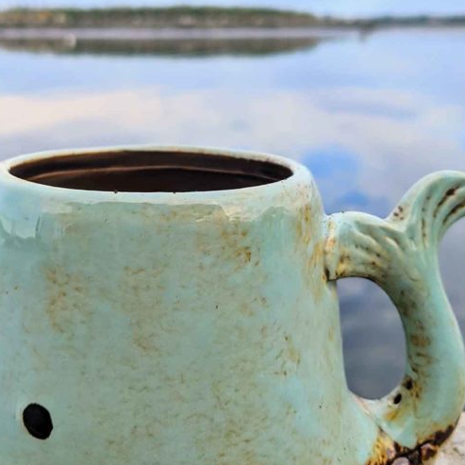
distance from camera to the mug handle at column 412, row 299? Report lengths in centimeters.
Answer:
~37.6 cm.
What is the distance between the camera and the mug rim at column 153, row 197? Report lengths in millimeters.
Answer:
~331 mm.
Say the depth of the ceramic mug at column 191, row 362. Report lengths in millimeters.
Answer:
~329 mm.
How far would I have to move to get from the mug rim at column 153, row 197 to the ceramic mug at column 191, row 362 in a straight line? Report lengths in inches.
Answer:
~1.6 in.
